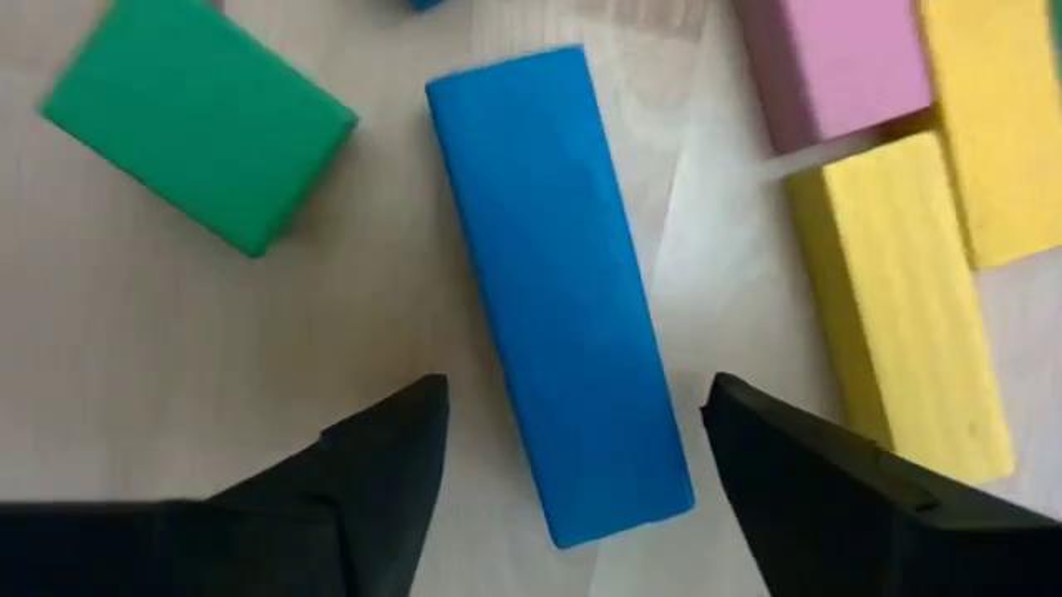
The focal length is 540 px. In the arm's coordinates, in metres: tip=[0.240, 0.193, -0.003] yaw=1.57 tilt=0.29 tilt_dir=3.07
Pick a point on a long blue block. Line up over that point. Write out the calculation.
Long blue block: pixel (556, 282)
Spot straight below the gripper: (585, 392)
Offset right in the picture: about -0.007 m
Offset up in the picture: about 0.023 m
Picture right, in the arm's axes = (cos(yaw), sin(yaw)) = (cos(1.57), sin(1.57)) = (0.001, 1.000)
Picture up, in the arm's axes = (-sin(yaw), cos(yaw)) = (-1.000, 0.001)
Move = offset right * picture right + offset up * picture up = -0.007 * (0.001, 1.000) + 0.023 * (-1.000, 0.001) = (-0.023, -0.007) m
New position = tip + move = (0.240, 0.193) + (-0.023, -0.007) = (0.217, 0.186) m
Distance to move = sqrt((-0.023)^2 + (-0.007)^2) = 0.024 m
Lined up before moving (within 0.02 m)? 0.024 >= 0.02, so no
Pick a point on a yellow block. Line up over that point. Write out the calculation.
Yellow block: pixel (905, 307)
Spot straight below the gripper: (585, 392)
Offset right in the picture: about 0.062 m
Offset up in the picture: about 0.018 m
Picture right, in the arm's axes = (cos(yaw), sin(yaw)) = (cos(1.57), sin(1.57)) = (0.001, 1.000)
Picture up, in the arm's axes = (-sin(yaw), cos(yaw)) = (-1.000, 0.001)
Move = offset right * picture right + offset up * picture up = 0.062 * (0.001, 1.000) + 0.018 * (-1.000, 0.001) = (-0.018, 0.062) m
New position = tip + move = (0.240, 0.193) + (-0.018, 0.062) = (0.222, 0.255) m
Distance to move = sqrt((-0.018)^2 + 0.062^2) = 0.065 m
Lined up before moving (within 0.02 m)? 0.065 >= 0.02, so no
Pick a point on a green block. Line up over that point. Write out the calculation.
Green block: pixel (201, 123)
Spot straight below the gripper: (585, 392)
Offset right in the picture: about -0.066 m
Offset up in the picture: about 0.049 m
Picture right, in the arm's axes = (cos(yaw), sin(yaw)) = (cos(1.57), sin(1.57)) = (0.001, 1.000)
Picture up, in the arm's axes = (-sin(yaw), cos(yaw)) = (-1.000, 0.001)
Move = offset right * picture right + offset up * picture up = -0.066 * (0.001, 1.000) + 0.049 * (-1.000, 0.001) = (-0.049, -0.066) m
New position = tip + move = (0.240, 0.193) + (-0.049, -0.066) = (0.191, 0.127) m
Distance to move = sqrt((-0.049)^2 + (-0.066)^2) = 0.082 m
Lined up before moving (within 0.02 m)? 0.082 >= 0.02, so no
